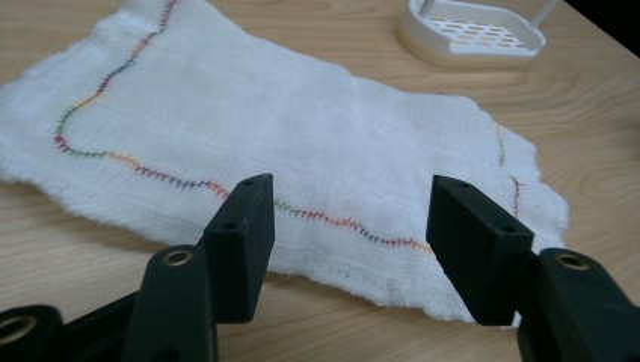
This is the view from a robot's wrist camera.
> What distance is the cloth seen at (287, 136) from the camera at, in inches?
6.5 in.
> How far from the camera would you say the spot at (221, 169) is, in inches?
Roughly 5.3 in from the viewpoint.
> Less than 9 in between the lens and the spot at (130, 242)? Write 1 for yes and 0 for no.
1
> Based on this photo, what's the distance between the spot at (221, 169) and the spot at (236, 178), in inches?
Roughly 0.3 in.
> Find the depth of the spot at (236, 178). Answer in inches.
Around 5.3 in.
